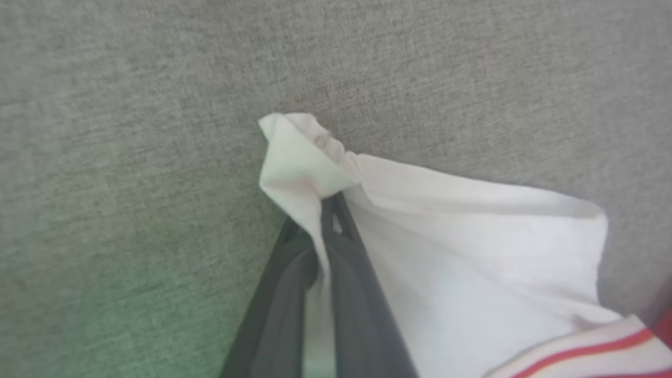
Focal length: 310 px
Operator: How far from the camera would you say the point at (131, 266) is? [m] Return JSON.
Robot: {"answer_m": 0.079}
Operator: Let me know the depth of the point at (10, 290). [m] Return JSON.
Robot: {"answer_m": 0.074}
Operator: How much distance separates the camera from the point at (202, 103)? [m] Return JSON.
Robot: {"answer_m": 0.077}
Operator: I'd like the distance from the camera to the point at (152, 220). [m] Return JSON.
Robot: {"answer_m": 0.078}
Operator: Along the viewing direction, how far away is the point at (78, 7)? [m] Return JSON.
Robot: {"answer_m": 0.067}
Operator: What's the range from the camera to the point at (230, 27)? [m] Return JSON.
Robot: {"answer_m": 0.075}
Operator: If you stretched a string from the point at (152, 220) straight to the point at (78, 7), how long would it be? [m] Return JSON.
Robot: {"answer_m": 0.054}
